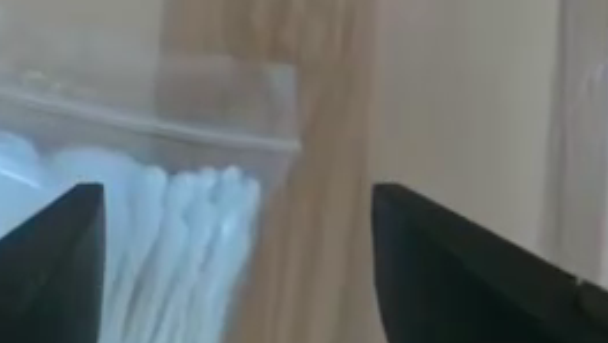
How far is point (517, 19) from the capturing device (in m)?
0.174

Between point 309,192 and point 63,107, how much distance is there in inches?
2.16

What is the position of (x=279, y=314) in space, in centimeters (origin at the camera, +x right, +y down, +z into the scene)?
(-0.6, 3.0, 16.4)

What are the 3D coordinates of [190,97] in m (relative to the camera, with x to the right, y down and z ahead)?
(-0.024, -0.015, 0.152)

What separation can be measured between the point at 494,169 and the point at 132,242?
0.083 metres

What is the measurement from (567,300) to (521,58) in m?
0.108

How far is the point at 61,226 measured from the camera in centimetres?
8.6

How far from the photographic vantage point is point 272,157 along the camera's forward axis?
159mm

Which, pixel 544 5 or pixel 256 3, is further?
pixel 544 5

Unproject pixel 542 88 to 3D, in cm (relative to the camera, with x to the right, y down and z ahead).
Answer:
(5.3, -1.9, 17.8)

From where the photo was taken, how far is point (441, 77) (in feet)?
0.557

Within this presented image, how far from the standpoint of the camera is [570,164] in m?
0.182

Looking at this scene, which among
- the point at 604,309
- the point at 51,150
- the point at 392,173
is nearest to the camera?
the point at 604,309

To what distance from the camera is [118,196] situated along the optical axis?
0.142 metres

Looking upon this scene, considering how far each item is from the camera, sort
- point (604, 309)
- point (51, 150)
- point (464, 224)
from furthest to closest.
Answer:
point (51, 150)
point (464, 224)
point (604, 309)

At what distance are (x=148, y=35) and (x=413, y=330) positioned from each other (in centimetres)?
8.2

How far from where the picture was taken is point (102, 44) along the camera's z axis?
0.145 meters

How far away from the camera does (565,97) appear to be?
0.590ft

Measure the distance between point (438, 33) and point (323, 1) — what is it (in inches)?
1.08

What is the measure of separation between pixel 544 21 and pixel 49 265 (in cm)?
13.7

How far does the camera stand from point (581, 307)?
3.00 inches

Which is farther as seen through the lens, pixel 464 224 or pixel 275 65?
pixel 275 65

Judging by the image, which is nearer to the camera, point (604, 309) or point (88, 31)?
point (604, 309)
